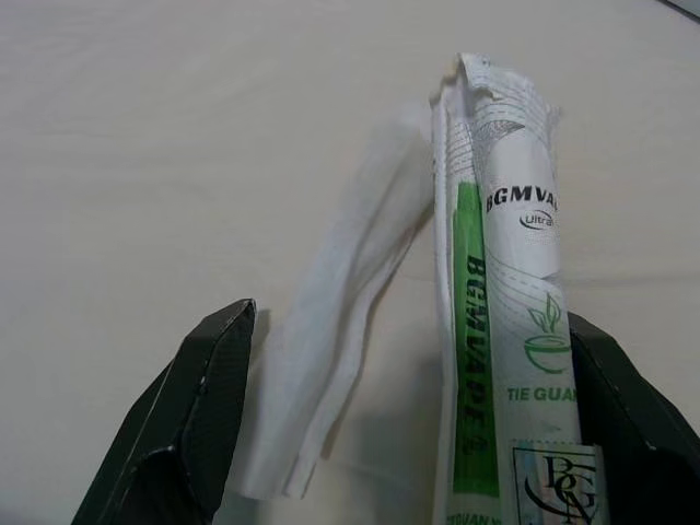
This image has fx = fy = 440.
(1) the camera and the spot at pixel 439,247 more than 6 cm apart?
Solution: Yes
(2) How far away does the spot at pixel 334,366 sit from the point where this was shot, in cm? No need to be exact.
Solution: 10 cm
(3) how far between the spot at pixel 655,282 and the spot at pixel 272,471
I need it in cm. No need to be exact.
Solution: 11 cm
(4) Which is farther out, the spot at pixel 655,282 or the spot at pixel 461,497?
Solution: The spot at pixel 655,282
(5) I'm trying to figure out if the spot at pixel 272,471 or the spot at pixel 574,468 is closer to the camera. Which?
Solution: The spot at pixel 574,468
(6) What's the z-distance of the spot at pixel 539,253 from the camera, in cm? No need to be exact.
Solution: 9 cm
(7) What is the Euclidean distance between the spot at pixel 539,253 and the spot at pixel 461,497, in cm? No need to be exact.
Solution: 5 cm
